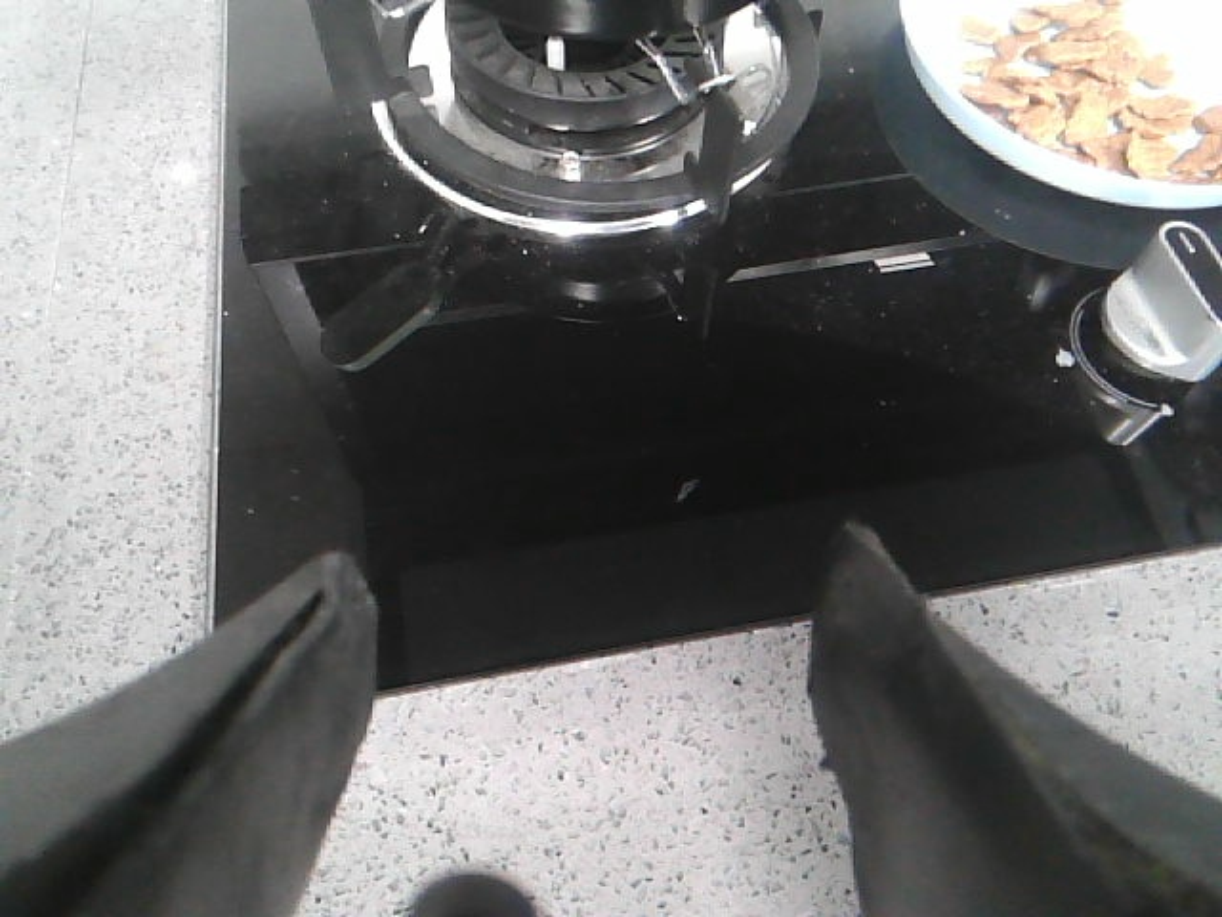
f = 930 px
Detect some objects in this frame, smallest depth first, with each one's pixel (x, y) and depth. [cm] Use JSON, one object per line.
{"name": "black gas stove", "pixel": [598, 337], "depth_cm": 33.0}
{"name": "brown cereal flake", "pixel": [1148, 157], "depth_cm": 36.2}
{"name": "brown cereal flake", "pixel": [1108, 151], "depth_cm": 36.4}
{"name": "brown cereal flake", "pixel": [1045, 125], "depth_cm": 37.1}
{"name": "brown cereal flake", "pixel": [1152, 128], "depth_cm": 37.2}
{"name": "brown cereal flake", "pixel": [1093, 111], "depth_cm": 37.6}
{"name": "brown cereal flake", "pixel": [1159, 107], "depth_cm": 37.9}
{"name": "brown cereal flake", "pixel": [988, 94], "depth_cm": 38.0}
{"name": "brown cereal flake", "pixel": [1156, 71], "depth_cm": 39.1}
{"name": "brown cereal flake", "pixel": [1119, 67], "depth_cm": 39.1}
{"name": "brown cereal flake", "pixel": [1051, 54], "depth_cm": 39.3}
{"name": "brown cereal flake", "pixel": [1007, 48], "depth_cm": 39.4}
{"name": "brown cereal flake", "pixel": [976, 31], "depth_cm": 40.0}

